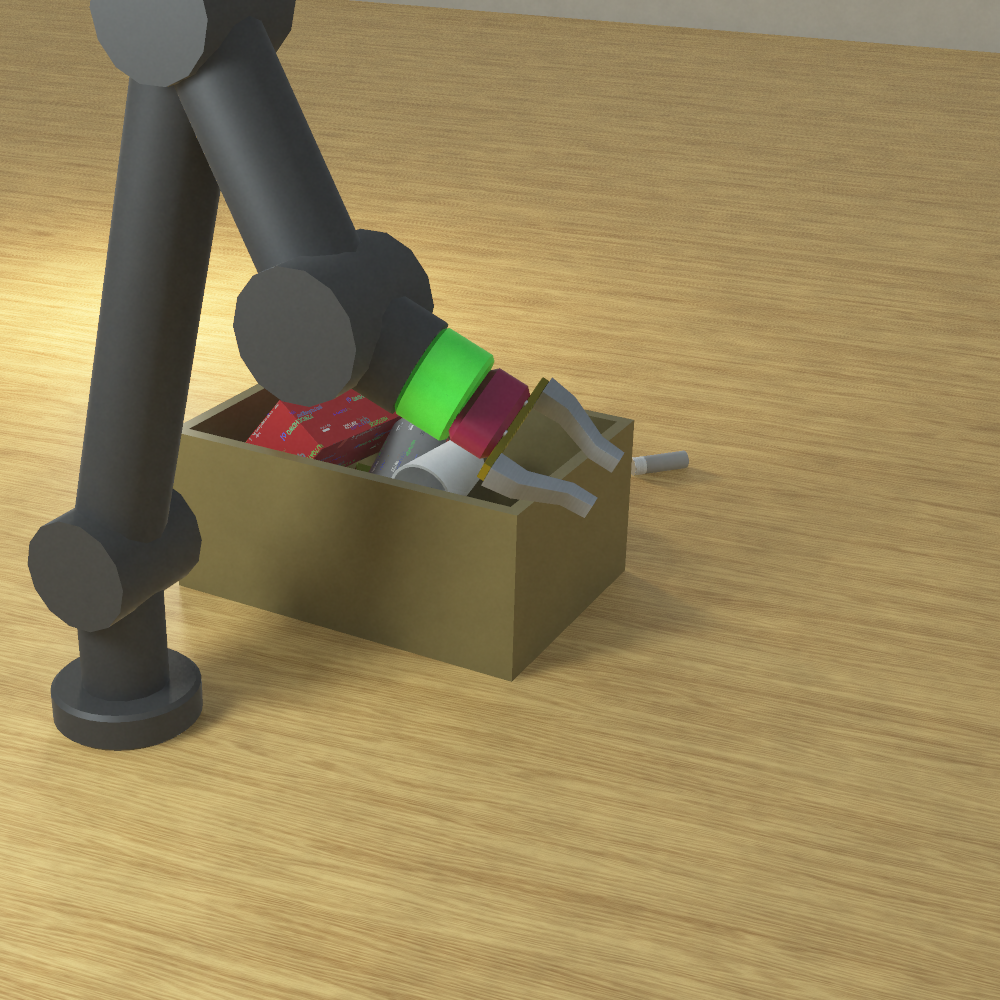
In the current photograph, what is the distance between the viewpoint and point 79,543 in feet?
4.475

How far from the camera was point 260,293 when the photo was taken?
1139 millimetres

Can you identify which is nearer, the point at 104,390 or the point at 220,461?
the point at 104,390

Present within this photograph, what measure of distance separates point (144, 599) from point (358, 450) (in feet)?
1.234

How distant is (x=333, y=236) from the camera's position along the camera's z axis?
1154 millimetres

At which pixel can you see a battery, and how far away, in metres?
(659, 462), 1.986 metres

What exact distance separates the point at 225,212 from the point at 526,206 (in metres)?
0.543

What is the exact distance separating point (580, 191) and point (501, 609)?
5.879 ft

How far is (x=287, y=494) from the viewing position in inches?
62.96

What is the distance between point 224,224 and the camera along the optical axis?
2917 mm

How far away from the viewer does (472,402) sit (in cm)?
116.6

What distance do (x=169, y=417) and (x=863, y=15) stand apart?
12.697 feet

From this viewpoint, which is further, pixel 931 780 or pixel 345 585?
pixel 345 585

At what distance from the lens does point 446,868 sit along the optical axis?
1.301 meters

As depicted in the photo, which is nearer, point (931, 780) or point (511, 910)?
point (511, 910)

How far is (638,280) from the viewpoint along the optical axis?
268.2 cm

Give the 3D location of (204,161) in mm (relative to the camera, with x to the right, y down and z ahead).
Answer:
(-214, -245, 1218)

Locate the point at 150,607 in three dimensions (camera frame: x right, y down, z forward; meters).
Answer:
(-0.295, 0.091, 1.423)
